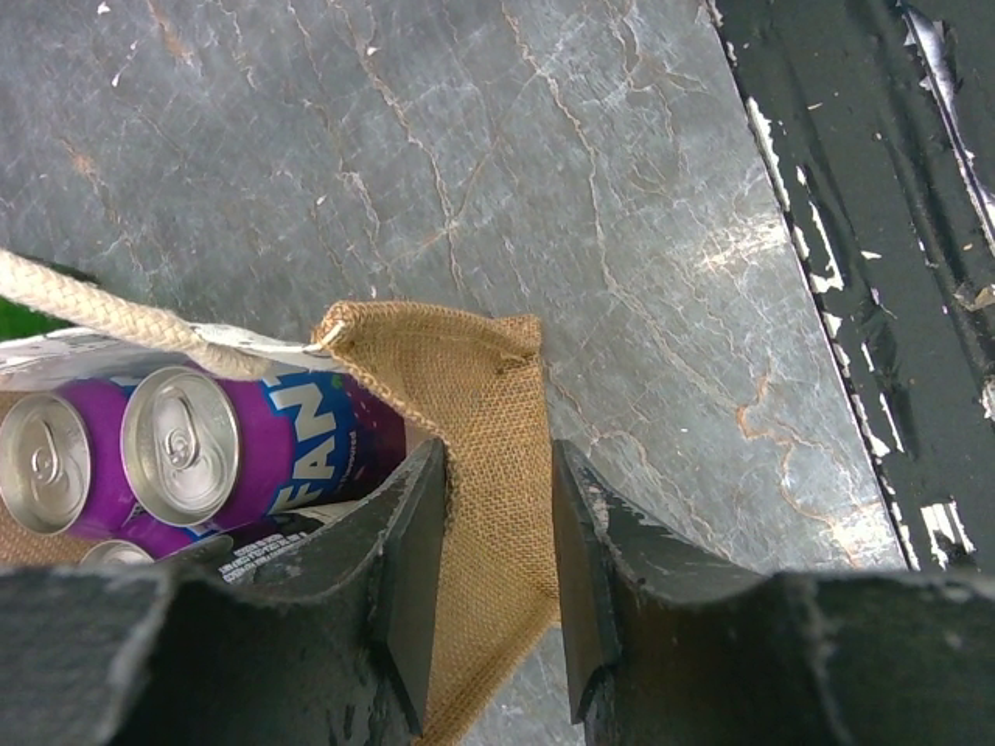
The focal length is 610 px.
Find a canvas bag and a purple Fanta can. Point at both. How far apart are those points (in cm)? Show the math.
Canvas bag: at (460, 373), depth ≈ 21.8 cm
Purple Fanta can: at (64, 482), depth ≈ 22.4 cm
Offset in the image plane ≈ 15.4 cm
Depth offset = 22.4 − 21.8 = 0.6 cm
Total distance = √(offset in the image plane² + depth offset²) = √(15.4² + 0.6²) = 15.4 cm
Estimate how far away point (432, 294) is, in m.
0.295
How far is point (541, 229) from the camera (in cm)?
27.6
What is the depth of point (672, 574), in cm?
7.3
